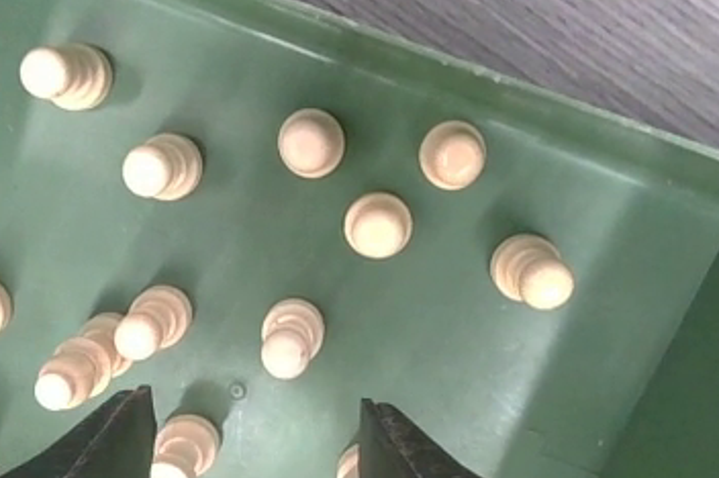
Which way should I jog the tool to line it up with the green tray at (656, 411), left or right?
Right.
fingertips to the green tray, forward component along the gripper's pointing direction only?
~2.3 centimetres.
